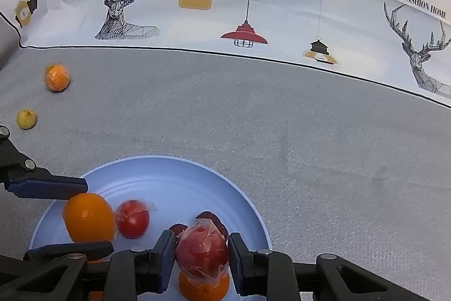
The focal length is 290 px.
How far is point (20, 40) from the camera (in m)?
0.451
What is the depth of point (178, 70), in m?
0.404
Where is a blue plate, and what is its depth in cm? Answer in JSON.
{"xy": [182, 188], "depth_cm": 26.8}
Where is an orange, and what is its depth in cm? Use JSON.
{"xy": [88, 214], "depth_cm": 17.5}
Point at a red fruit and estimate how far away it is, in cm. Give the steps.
Location: (130, 216)
Endpoints: (132, 199), (132, 238)
Size in pixels = 238 - 199 = 39 px
True size ~ 3.3 cm
Distance from the camera = focal length * true size / size in pixels = 290 * 3.3 / 39 = 24.5 cm
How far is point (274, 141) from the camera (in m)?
0.319
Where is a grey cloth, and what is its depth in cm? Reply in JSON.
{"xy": [382, 178], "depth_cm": 28.7}
